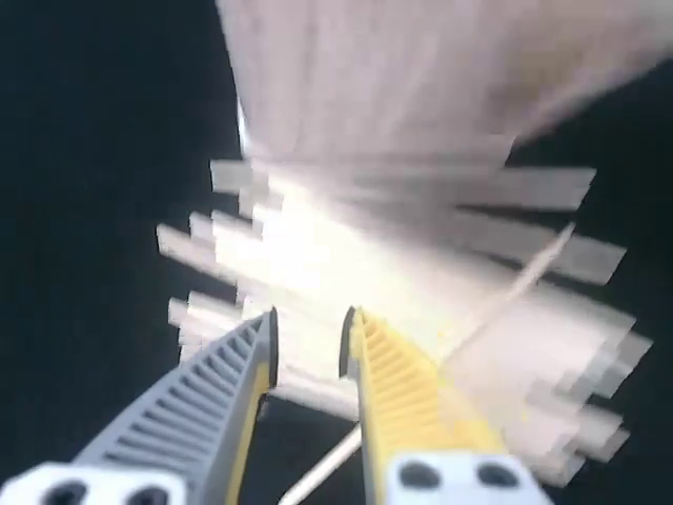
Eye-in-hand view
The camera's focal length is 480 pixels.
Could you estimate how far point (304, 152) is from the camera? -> About 0.233 m.
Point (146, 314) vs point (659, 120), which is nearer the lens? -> Point (146, 314).
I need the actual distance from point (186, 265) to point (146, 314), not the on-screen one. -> About 0.029 m.
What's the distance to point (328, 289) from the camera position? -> About 0.230 m.
